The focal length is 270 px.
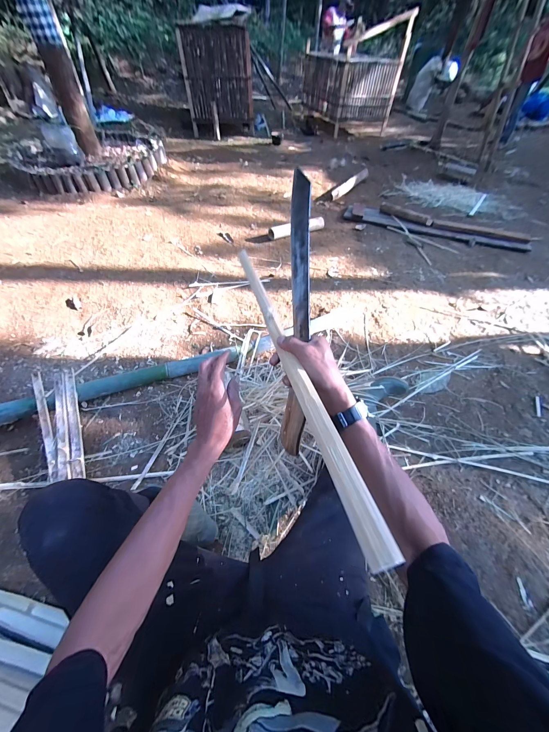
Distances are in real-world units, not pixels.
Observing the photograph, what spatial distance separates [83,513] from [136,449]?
1.952 feet

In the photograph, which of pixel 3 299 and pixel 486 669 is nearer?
pixel 486 669

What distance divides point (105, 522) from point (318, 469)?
622 mm

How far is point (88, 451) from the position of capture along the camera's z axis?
93.4 cm

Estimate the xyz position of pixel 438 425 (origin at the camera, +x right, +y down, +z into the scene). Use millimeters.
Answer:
(652, 238, 1062)

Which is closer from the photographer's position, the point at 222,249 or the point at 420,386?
the point at 420,386

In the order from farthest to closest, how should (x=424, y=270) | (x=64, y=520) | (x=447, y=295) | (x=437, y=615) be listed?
(x=424, y=270)
(x=447, y=295)
(x=64, y=520)
(x=437, y=615)

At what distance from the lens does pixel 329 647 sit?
1.037 ft

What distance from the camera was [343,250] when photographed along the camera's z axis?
209.5cm

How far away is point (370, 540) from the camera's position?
0.211 m

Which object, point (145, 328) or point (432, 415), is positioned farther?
point (145, 328)

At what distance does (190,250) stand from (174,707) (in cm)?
211.7

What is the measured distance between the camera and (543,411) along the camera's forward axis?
3.724 ft

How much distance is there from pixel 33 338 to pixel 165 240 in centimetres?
112.2

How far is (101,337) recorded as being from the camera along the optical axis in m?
1.350

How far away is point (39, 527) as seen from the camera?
36.1 centimetres

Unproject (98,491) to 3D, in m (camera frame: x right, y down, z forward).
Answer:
(-0.277, 0.198, 0.420)

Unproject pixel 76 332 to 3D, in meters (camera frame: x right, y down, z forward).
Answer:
(-1.006, -0.172, 1.359)

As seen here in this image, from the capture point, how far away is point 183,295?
158.8 cm

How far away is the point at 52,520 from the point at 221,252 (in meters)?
1.930

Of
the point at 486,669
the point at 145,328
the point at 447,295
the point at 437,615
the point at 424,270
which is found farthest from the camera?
the point at 424,270

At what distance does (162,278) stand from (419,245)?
6.558ft

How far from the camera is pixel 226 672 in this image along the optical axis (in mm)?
287
